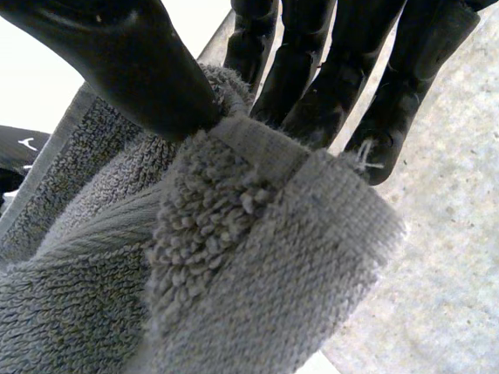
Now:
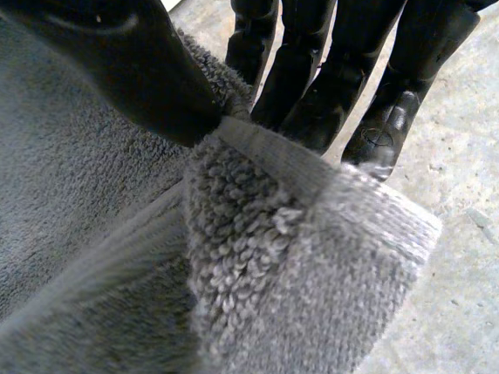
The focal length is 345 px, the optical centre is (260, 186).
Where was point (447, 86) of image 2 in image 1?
[487, 54]
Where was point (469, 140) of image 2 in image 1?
out of view
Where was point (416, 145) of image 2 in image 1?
[473, 118]
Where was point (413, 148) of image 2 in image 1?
[472, 122]
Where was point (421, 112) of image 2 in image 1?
[469, 86]
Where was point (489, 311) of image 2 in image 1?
out of view
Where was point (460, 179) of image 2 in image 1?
out of view
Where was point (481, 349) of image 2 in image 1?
out of view
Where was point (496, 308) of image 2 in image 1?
out of view
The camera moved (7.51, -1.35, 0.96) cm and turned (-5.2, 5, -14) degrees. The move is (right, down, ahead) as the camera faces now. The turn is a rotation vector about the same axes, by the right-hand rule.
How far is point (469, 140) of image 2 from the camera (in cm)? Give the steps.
Same point in image 1: out of view, so can't triangulate
Depth ≈ 64.7 cm
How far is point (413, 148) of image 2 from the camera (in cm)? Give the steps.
Same point in image 1: (472, 122)
Lens distortion: small
Without the rotation = (472, 122) rotated by (5.2, -5, 14) degrees = (448, 142)
Parallax in x = 448 − 413 = 35 px
Pixels from centre = 448 − 260 = 188 px
Depth = (focal length × move right − pixels from centre × move ahead) / parallax = (345 × 7.51 − 188 × 0.96) / 35 = (2590.95 − 180.48) / 35 = 2410.47 / 35 = 68.9 cm
